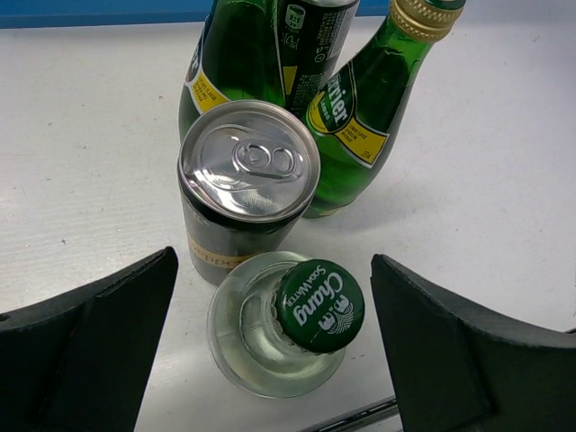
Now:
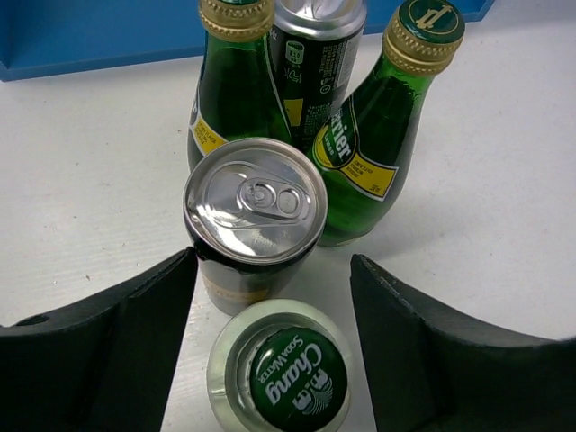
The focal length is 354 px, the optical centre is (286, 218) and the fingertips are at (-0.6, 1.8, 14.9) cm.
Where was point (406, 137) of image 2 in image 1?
[400, 105]
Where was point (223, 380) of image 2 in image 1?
[230, 322]
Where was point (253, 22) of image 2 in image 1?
out of view
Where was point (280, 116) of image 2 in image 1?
[278, 79]
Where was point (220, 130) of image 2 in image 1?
[221, 87]
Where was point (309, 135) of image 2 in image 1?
[298, 105]
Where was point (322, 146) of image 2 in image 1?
[317, 111]
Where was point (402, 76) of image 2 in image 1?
[404, 42]
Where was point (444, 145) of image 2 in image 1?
[417, 128]
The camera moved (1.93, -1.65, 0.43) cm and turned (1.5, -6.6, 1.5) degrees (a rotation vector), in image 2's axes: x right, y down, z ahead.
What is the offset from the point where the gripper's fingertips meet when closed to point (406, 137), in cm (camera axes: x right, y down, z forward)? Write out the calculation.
Same point in image 1: (400, 105)
Lens distortion: small
With the camera's turn undone = (400, 105) rotated by (-1.5, 6.6, -1.5) degrees = (443, 107)
Parallax in x = 443 - 406 = 37 px
Pixels from centre = 443 - 286 = 157 px
Depth = (focal length * move right - pixels from centre * move ahead) / parallax = (354 * 1.93 - 157 * 0.43) / 37 = (683.22 - 67.51) / 37 = 615.71 / 37 = 16.6 cm
Right of the camera = (x - centre x) * depth / focal length = (406 - 286) * 16.6 / 354 = 5.6 cm
Down from the camera = (y - centre y) * depth / focal length = (137 - 218) * 16.6 / 354 = -3.8 cm
From the fingertips = (right, down, depth) - fingertips = (5.6, -3.8, 16.6) - (-0.6, 1.8, 14.9) = (6.2, -5.6, 1.7) cm
Is that point where the fingertips would close? no
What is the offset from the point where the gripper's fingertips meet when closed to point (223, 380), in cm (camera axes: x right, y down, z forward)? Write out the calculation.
Same point in image 1: (230, 322)
Lens distortion: small
With the camera's turn undone = (230, 322) rotated by (-1.5, 6.6, -1.5) degrees = (274, 332)
Parallax in x = 274 - 223 = 51 px
Pixels from centre = 274 - 286 = -12 px
Depth = (focal length * move right - pixels from centre * move ahead) / parallax = (354 * 1.93 - (-12) * 0.43) / 51 = (683.22 - (-5.16)) / 51 = 688.38 / 51 = 13.5 cm
Right of the camera = (x - centre x) * depth / focal length = (223 - 286) * 13.5 / 354 = -2.4 cm
Down from the camera = (y - centre y) * depth / focal length = (380 - 218) * 13.5 / 354 = 6.2 cm
From the fingertips = (right, down, depth) - fingertips = (-2.4, 6.2, 13.5) - (-0.6, 1.8, 14.9) = (-1.8, 4.4, -1.4) cm
Is that point where the fingertips would close? maybe
